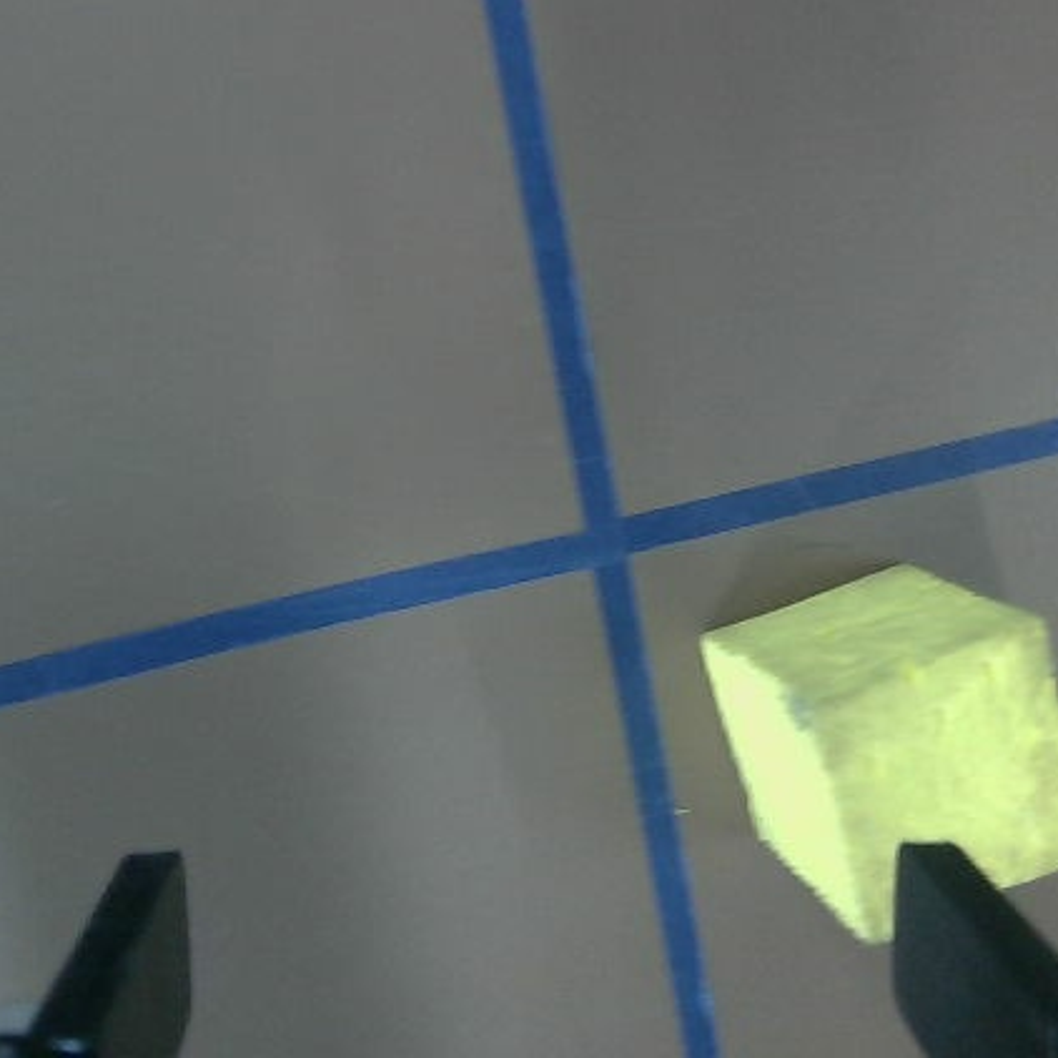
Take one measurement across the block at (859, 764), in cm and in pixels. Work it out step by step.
Physical span ~ 8.2 cm
Opposite edges: (750, 803), (1057, 694)
Apparent span = sqrt((1057 - 750)**2 + (803 - 694)**2) = 326 px
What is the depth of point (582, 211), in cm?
29.1
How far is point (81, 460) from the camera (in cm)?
27.8
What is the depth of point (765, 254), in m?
0.299
